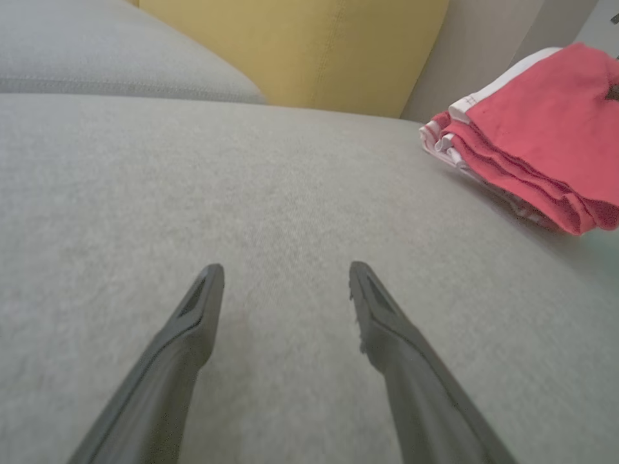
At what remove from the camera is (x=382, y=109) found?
0.712m

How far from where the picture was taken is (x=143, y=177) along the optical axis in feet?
0.519

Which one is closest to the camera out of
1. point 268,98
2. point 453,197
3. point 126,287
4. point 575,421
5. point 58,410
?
point 58,410

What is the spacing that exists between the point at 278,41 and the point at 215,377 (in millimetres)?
659

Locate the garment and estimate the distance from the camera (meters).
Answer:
(549,136), 0.272 meters

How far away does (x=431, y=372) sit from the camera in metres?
0.066

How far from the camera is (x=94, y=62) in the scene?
0.403 metres

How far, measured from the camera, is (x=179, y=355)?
0.070 m

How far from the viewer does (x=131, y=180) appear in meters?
0.153

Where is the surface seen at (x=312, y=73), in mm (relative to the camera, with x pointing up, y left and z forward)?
(289, -5, 584)

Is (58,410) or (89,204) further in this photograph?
(89,204)

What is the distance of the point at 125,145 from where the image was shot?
0.180m

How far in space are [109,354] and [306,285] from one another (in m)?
0.077

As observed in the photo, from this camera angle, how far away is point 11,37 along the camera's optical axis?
1.198 ft

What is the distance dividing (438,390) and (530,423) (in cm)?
9.4

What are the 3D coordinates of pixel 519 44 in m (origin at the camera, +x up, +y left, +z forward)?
(0.343, -0.383, 0.601)

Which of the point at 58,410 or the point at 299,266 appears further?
the point at 299,266

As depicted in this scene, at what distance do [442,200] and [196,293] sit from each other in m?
0.229
